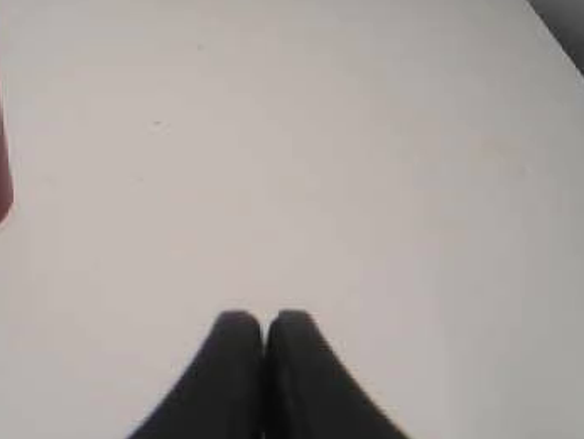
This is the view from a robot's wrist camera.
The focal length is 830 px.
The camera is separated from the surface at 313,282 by 40.8cm.
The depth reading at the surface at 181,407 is 8.8cm.
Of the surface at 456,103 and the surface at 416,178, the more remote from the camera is the surface at 456,103.
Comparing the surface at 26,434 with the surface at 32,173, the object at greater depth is the surface at 32,173.
